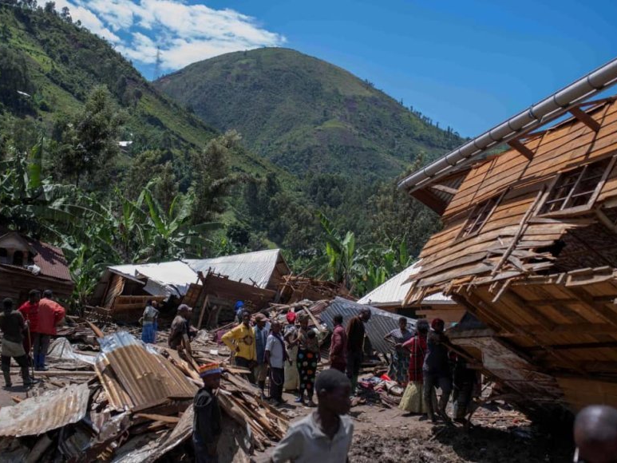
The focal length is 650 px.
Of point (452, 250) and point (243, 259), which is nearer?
point (452, 250)

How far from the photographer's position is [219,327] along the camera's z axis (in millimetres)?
21766

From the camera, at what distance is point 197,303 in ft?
74.3

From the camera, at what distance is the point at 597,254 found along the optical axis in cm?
852

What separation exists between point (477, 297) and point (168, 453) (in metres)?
4.19

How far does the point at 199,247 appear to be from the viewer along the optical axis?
111ft

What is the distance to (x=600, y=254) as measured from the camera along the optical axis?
8518 millimetres

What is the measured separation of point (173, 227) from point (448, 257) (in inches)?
789

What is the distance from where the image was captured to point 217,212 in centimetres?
4119

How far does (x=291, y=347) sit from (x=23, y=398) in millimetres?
4808

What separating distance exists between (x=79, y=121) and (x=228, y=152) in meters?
10.1

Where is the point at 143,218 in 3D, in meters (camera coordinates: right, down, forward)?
(-7.72, -0.62, 30.25)

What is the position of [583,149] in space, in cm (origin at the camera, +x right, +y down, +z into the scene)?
(371, -110, 881)

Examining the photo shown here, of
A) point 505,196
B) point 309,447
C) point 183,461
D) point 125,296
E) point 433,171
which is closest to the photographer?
point 309,447

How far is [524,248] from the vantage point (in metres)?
7.93

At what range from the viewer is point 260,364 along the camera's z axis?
12.0 metres

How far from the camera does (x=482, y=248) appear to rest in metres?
8.83

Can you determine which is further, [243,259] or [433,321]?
[243,259]

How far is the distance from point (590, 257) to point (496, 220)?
1389 mm

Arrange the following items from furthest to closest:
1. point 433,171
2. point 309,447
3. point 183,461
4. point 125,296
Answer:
point 125,296 > point 433,171 > point 183,461 > point 309,447

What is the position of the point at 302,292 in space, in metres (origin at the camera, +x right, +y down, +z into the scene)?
(-0.24, 2.24, 23.80)

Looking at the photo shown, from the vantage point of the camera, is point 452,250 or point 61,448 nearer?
point 61,448

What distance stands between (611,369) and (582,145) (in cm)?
309
